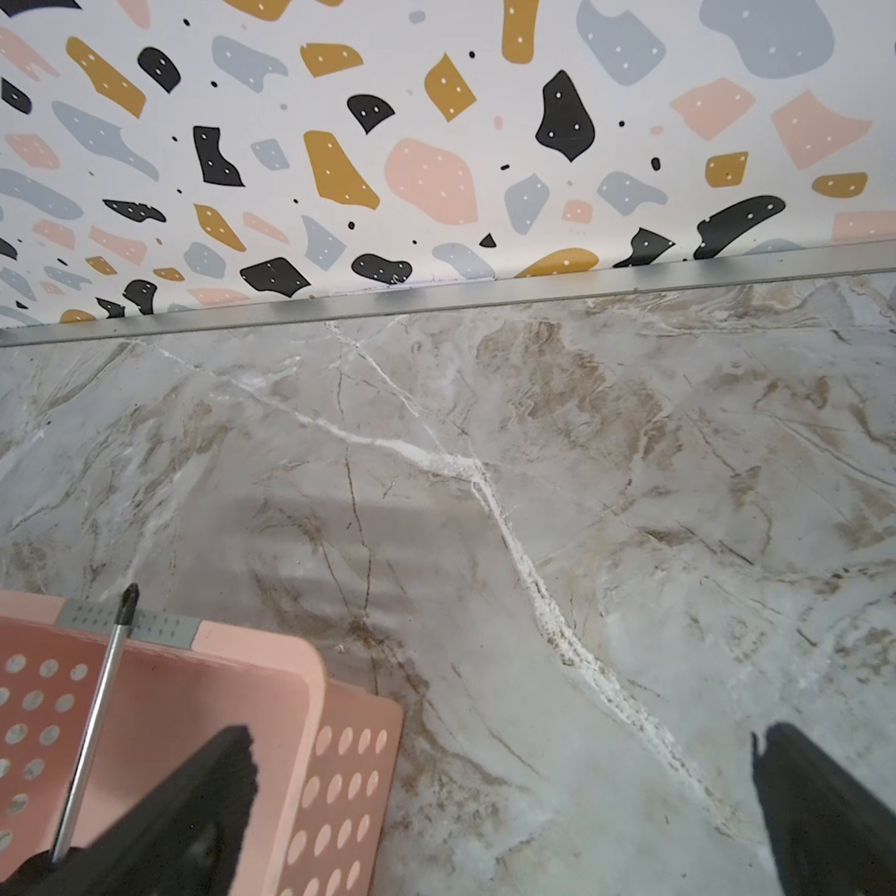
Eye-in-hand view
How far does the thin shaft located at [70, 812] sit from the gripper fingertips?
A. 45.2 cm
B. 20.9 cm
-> B
